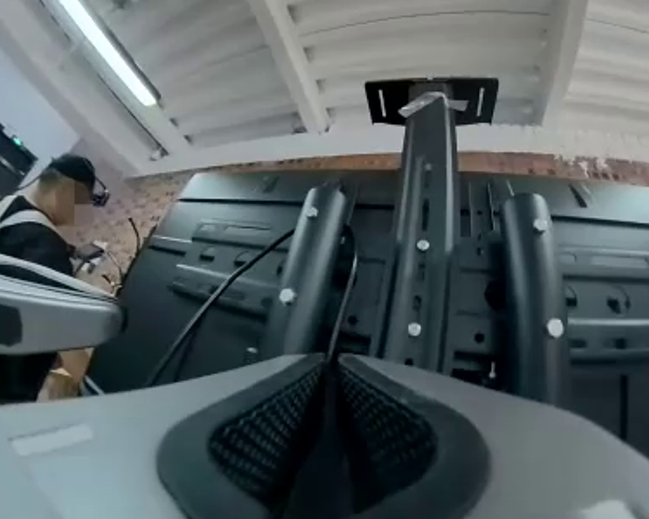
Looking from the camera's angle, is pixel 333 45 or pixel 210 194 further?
pixel 333 45

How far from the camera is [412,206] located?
284 millimetres

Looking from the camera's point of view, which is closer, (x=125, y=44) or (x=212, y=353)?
(x=212, y=353)

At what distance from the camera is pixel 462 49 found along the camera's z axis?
3.479ft

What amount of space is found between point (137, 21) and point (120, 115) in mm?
1048

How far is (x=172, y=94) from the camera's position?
1.786m

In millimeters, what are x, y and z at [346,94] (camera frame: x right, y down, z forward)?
(144, -1096, 1533)

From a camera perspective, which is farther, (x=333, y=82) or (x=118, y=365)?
(x=333, y=82)

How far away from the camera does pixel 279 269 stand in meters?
0.302

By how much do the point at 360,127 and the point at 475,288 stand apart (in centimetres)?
166.4

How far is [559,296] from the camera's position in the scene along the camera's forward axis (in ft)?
0.525

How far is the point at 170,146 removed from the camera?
2248 mm

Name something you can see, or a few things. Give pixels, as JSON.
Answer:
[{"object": "thin black cable", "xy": [353, 269]}]

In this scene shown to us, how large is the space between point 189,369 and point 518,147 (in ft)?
5.448

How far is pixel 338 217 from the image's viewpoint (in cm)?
26.8

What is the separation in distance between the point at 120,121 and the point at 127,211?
3.006ft

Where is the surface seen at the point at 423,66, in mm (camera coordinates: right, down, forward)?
(575, -1118, 1227)

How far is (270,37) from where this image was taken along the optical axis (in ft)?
3.633
